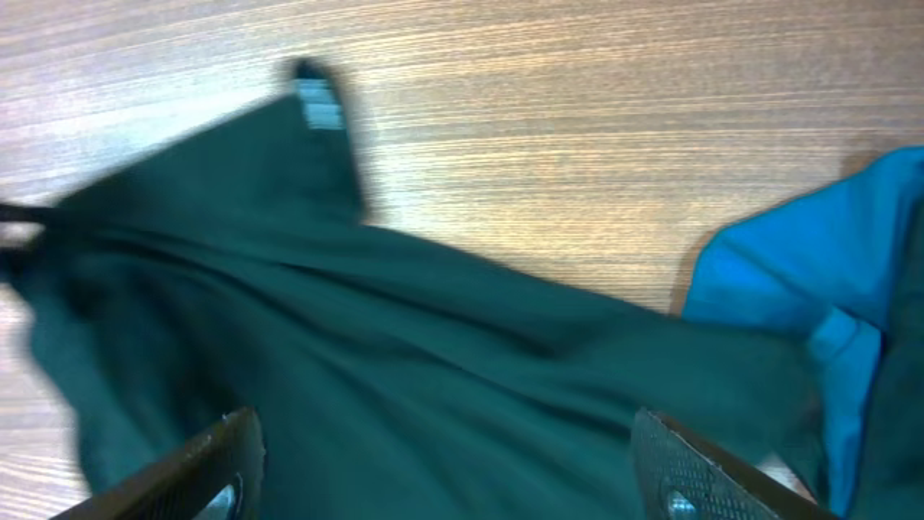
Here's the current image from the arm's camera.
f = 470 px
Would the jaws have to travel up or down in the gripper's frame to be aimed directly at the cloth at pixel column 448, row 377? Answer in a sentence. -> For pointing at the cloth at pixel column 448, row 377, the required vertical shift in the gripper frame is down.
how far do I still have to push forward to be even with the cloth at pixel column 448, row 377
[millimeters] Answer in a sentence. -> Along the gripper's pointing direction, the cloth at pixel column 448, row 377 lies ahead of the fingertips by 216 mm.
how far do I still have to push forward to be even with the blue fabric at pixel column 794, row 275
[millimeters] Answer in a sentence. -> Along the gripper's pointing direction, the blue fabric at pixel column 794, row 275 lies ahead of the fingertips by 216 mm.
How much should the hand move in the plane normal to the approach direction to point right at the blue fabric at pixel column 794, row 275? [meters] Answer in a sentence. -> To center the blue fabric at pixel column 794, row 275 on the tool axis, the gripper moves 0.231 m to the right and 0.072 m down.
